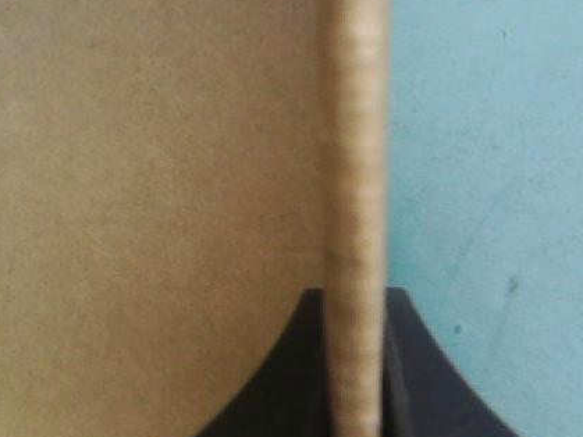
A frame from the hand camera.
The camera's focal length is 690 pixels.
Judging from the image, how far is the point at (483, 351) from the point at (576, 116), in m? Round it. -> Around 0.14 m, point to point.
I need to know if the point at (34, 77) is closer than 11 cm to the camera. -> no
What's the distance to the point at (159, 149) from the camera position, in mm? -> Estimated at 146 mm.
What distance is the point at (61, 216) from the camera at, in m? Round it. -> 0.15 m from the camera.
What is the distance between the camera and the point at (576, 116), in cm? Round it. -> Its depth is about 37 cm.
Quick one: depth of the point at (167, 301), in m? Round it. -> That's 0.16 m.
